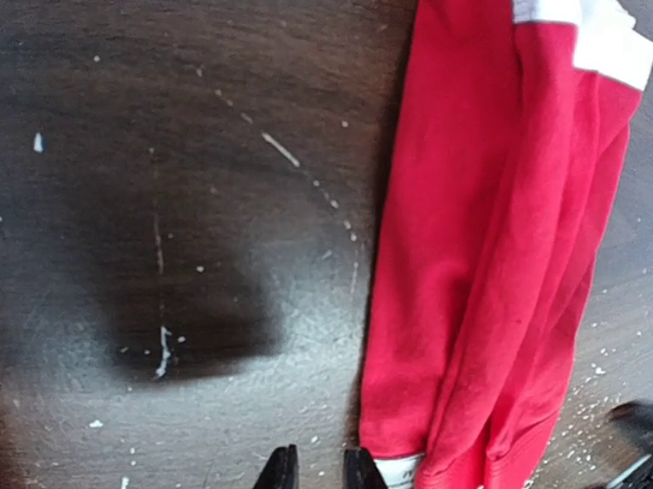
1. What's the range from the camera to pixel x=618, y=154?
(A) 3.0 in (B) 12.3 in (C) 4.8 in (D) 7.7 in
(C)
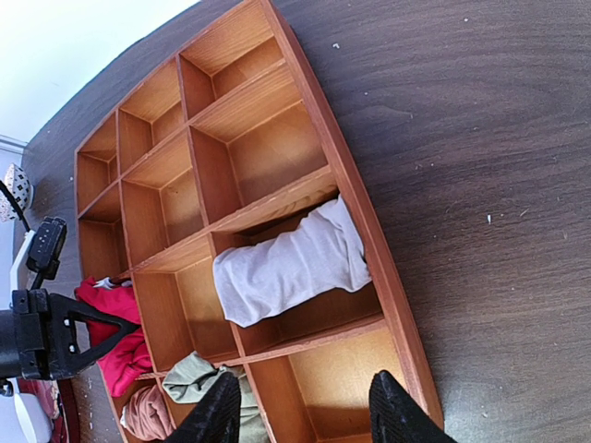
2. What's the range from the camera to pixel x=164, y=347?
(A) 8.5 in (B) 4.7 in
(A)
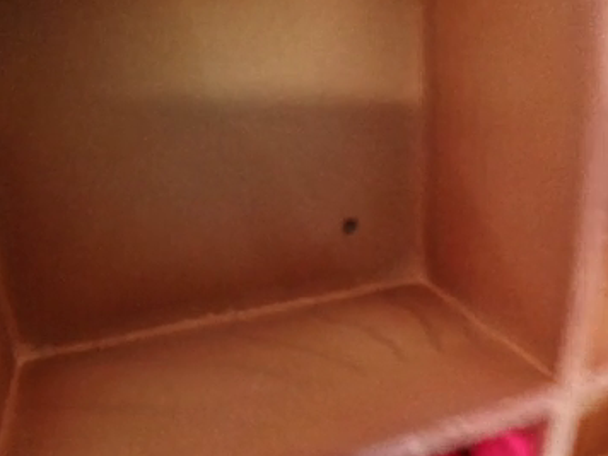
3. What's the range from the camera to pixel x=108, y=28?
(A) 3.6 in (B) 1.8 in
(A)
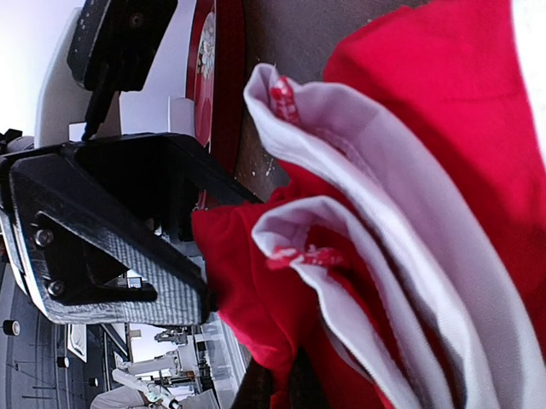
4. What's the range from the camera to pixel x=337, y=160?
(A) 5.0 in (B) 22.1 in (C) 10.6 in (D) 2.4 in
(D)
